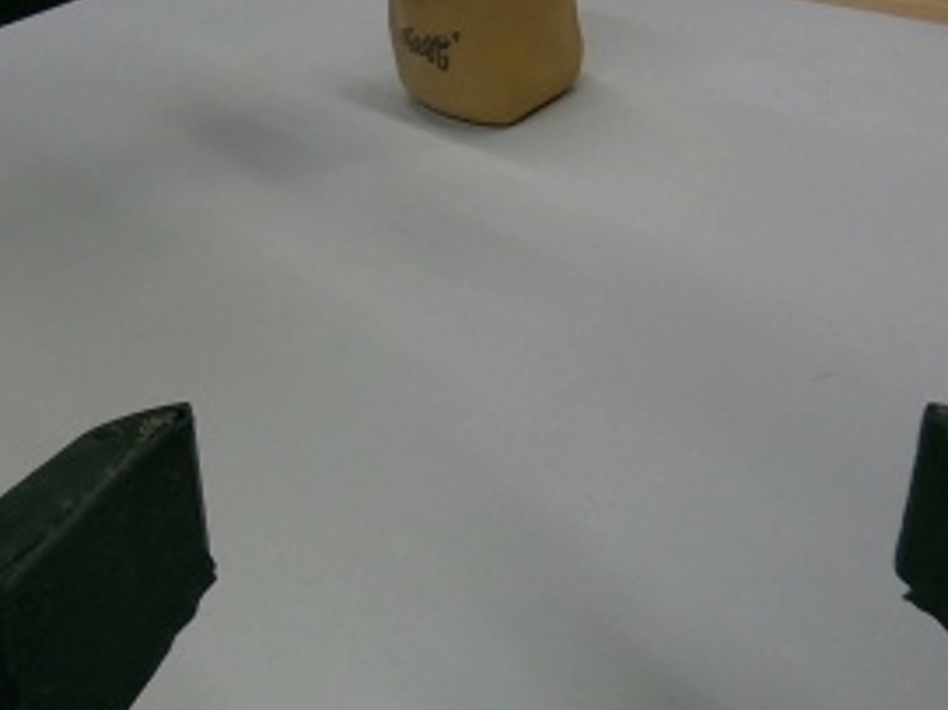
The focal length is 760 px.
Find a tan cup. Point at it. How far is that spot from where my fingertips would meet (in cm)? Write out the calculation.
Where the fingertips would meet: at (541, 428), depth: about 11.2 cm
Tan cup: at (484, 26), depth: about 29.2 cm
Ahead = object depth - fingertip depth = 29.2 - 11.2 = 18.0 cm
Right of the fingertips: about -0.8 cm
Down from the fingertips: about -14.4 cm
Distance = sqrt(ahead^2 + right^2 + down^2) = sqrt(18.0^2 + (-0.8)^2 + (-14.4)^2) = 23.1 cm
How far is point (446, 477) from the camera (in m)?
0.192
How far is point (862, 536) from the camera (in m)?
0.164
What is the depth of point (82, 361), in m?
0.248
